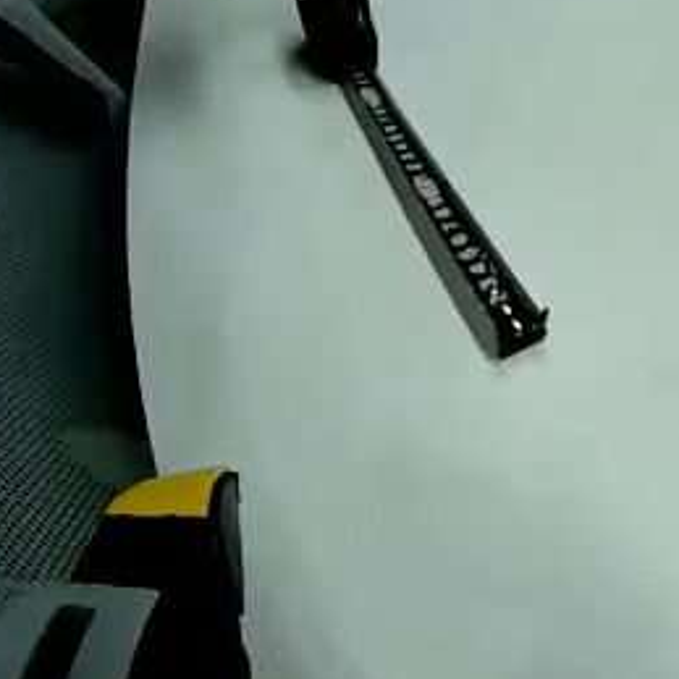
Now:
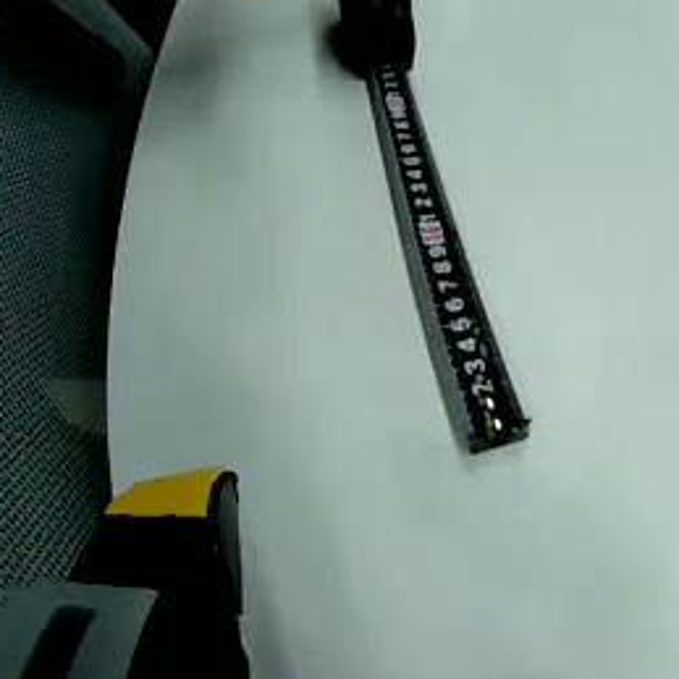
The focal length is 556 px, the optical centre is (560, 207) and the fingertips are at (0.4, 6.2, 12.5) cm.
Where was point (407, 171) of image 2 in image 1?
[394, 145]
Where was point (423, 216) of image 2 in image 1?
[416, 177]
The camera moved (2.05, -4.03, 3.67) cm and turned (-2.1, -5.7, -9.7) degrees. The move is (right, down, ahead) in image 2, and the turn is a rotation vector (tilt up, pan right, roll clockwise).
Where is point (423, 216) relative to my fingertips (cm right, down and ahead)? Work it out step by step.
Match in image 1: (416, 177)
Lens distortion: small
Corrected for the turn = (416, 177) rotated by (2.1, 5.7, 9.7) degrees = (482, 139)
Disparity in y = 139 − 216 = -77 px
Pixels from centre = 139 − 207 = -68 px
Depth = (focal length × move down − pixels from centre × move ahead) / disparity = (556 × (-4.03) − (-68) × 3.67) / (-77) = (-2240.68 − (-249.56)) / (-77) = -1991.12 / (-77) = 25.9 cm
Right of the camera = (x − centre x) × depth / focal length = (423 − 560) × 25.9 / 556 = -6.4 cm
Down from the camera = (y − centre y) × depth / focal length = (216 − 207) × 25.9 / 556 = 0.4 cm
From the fingertips = (right, down, depth) − fingertips = (-6.4, 0.4, 25.9) − (0.4, 6.2, 12.5) = (-6.8, -5.8, 13.4) cm
Between the fingers? no
